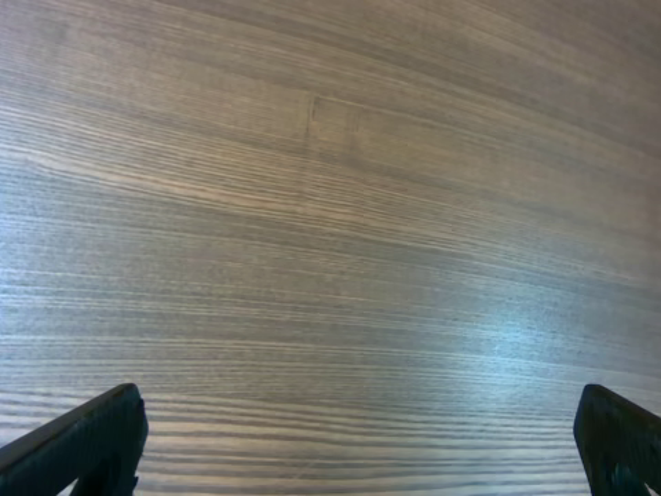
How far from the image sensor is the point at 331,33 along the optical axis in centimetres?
35.3

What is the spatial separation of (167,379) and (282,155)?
6.50 inches

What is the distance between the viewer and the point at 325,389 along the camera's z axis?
301mm

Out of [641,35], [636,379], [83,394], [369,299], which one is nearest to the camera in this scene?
[83,394]

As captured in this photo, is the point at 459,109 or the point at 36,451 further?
the point at 459,109

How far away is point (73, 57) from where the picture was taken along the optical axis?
0.290m

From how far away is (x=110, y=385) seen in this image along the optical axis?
0.864 feet

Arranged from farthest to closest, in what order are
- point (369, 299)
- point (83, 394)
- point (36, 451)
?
point (369, 299), point (83, 394), point (36, 451)

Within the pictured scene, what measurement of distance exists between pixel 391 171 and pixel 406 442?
201 millimetres

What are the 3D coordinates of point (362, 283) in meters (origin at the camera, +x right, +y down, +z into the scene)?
(0.024, 0.025, 0.323)

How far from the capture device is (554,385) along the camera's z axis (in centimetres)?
36.0

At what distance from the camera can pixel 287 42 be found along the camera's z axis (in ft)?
1.112

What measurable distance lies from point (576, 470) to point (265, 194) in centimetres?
33.4

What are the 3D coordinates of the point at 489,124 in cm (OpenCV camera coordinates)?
(14.2, -11.0, 38.8)

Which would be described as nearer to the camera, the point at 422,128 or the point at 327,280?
the point at 327,280

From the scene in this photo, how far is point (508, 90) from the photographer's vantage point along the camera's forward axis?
1.323 ft

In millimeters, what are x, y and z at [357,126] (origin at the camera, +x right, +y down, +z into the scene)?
(21, -94, 345)

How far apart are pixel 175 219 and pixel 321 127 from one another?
0.408 feet

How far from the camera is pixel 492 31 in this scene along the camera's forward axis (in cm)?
41.0

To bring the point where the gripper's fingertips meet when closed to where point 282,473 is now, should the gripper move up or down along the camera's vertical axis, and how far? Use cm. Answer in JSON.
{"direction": "down", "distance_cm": 10.8}

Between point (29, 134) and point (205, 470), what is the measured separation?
0.735ft

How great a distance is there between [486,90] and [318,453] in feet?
1.087

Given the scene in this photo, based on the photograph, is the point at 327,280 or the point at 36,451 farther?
the point at 327,280

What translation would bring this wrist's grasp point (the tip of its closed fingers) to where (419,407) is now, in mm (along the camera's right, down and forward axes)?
(58, 81, 224)

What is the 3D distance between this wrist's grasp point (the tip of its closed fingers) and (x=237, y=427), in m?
0.210

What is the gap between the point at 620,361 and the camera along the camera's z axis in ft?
1.274

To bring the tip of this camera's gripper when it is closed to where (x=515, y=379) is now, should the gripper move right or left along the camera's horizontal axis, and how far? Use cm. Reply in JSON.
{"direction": "right", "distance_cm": 14.3}
